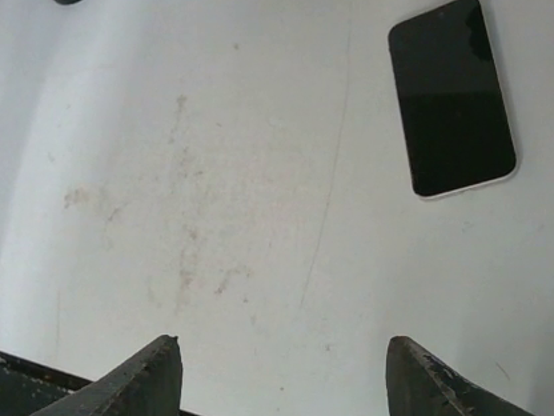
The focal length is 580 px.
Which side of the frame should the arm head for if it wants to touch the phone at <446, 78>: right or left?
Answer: Right.
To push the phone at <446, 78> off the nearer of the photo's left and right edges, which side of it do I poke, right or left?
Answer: Left.
